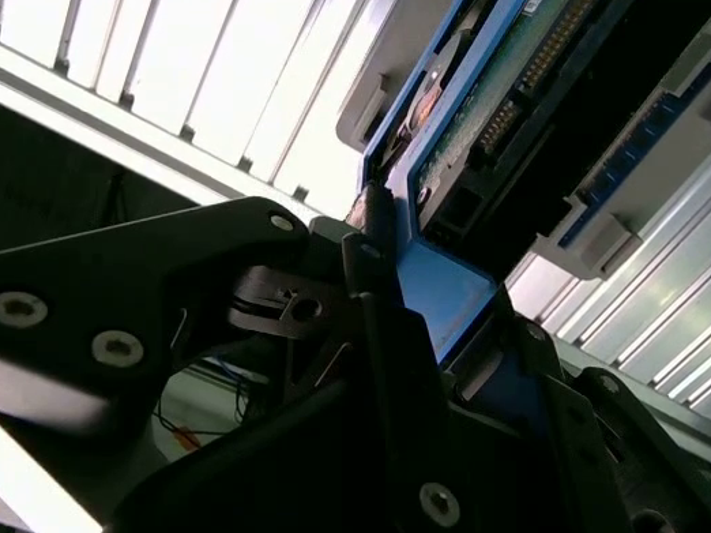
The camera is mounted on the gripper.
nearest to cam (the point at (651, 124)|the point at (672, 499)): The point at (672, 499).
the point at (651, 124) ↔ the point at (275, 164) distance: 22.8cm.
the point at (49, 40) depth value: 32.5cm.
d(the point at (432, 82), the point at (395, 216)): 8.2cm.
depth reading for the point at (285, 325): 10.8cm.
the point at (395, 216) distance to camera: 14.7cm.
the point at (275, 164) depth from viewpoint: 35.3cm.
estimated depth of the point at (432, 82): 20.4cm.
